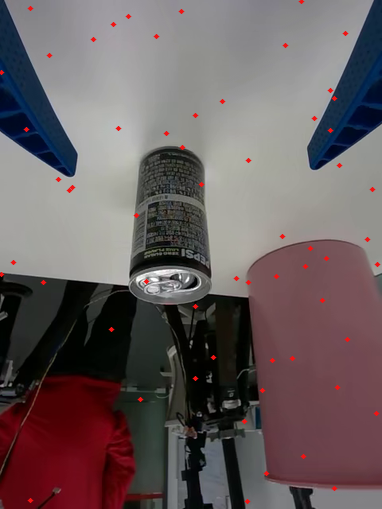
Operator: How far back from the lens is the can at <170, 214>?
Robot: 19.5 cm.
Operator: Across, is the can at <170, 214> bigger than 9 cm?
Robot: Nope.
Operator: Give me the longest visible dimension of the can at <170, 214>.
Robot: 11.3 cm.
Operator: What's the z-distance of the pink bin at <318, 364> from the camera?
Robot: 27.9 cm.
